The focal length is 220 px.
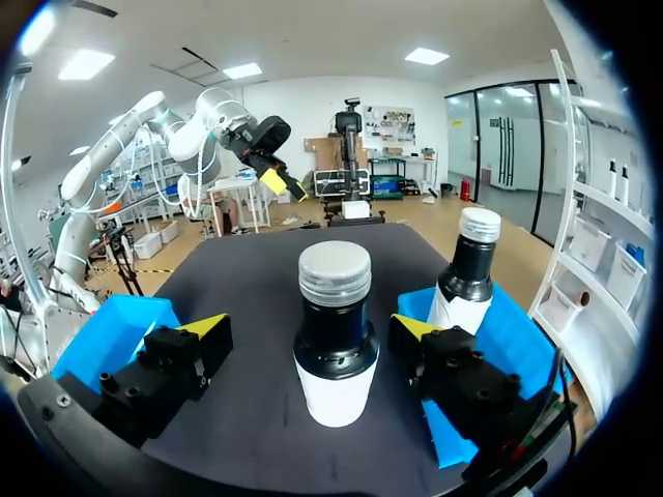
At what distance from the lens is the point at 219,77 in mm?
2649

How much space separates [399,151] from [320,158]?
1.648m

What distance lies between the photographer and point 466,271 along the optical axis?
0.160m

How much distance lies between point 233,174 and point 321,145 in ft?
6.005

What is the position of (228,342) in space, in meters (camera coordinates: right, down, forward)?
(-0.044, 0.049, 0.092)

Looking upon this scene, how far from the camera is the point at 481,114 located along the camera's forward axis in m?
2.646

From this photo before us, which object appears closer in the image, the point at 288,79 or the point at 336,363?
the point at 336,363

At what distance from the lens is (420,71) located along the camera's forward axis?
286.0 cm

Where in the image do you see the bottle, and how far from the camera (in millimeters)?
(334, 343), 120 millimeters

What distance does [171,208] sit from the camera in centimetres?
392.5

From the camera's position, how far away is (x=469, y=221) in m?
0.149

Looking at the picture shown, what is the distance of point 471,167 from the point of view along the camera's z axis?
3.353 metres

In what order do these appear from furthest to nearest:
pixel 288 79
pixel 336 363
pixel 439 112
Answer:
pixel 439 112
pixel 288 79
pixel 336 363

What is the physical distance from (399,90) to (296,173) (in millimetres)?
2790

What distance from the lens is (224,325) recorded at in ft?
0.305

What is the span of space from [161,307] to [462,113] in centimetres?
503.6

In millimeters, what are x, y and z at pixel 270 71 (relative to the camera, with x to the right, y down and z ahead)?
(-854, -3011, 2942)

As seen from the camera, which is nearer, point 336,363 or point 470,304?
point 336,363
